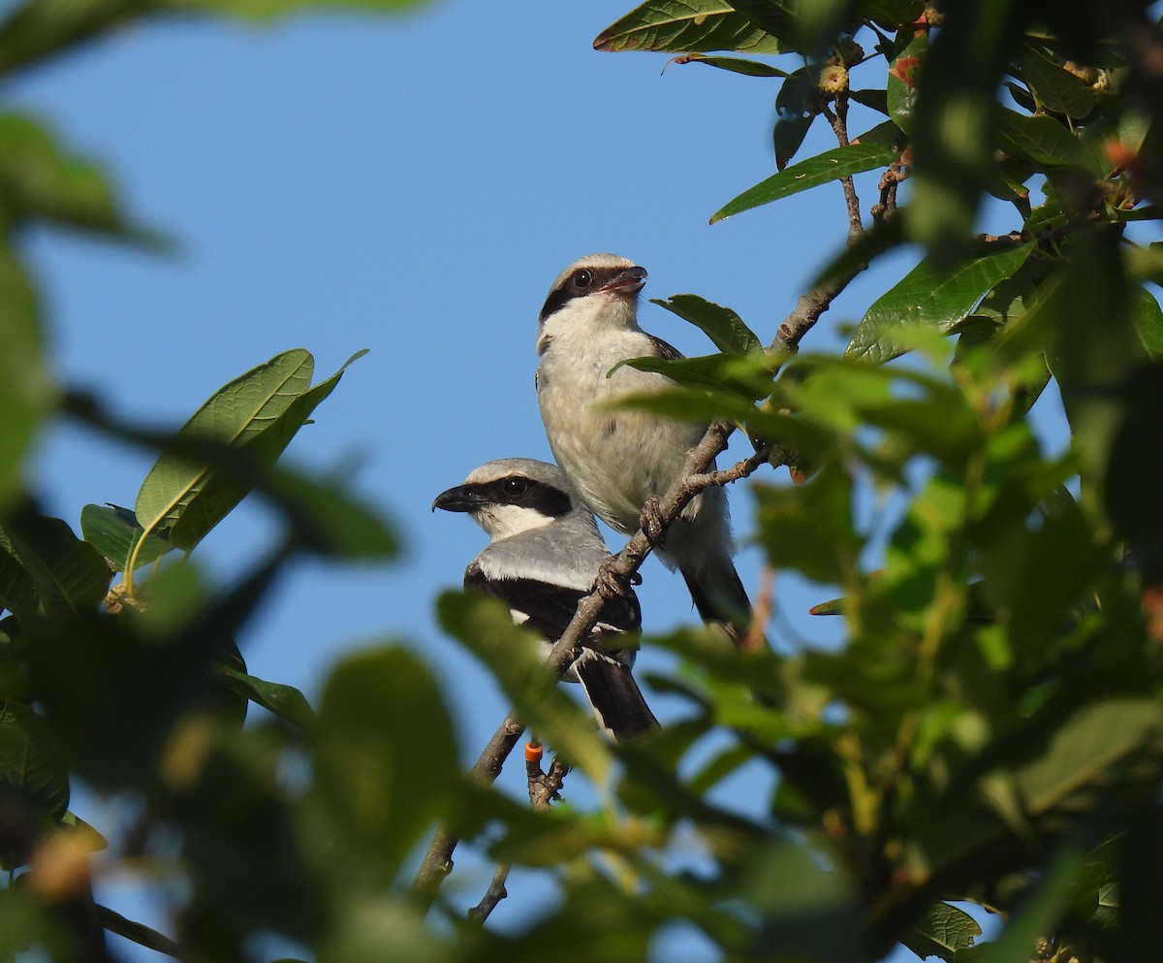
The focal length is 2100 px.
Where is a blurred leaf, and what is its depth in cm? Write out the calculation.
Location: (382, 760)
Edges: (372, 886), (389, 647)
Size in pixels = √((389 − 372)² + (886 − 647)²) = 240 px
Real size ≈ 7.1 cm
Depth = focal length × real size ÷ size in pixels = 2100 × 7.1 ÷ 240 = 62.1 cm
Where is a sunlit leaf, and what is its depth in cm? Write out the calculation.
Location: (808, 175)
Edges: (710, 216), (890, 149)
Size in pixels = √((890 − 710)² + (216 − 149)²) = 192 px
Real size ≈ 8.4 cm
Depth = focal length × real size ÷ size in pixels = 2100 × 8.4 ÷ 192 = 91.9 cm
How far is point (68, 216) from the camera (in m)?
0.61
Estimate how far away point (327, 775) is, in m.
0.62
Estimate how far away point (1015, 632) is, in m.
0.65
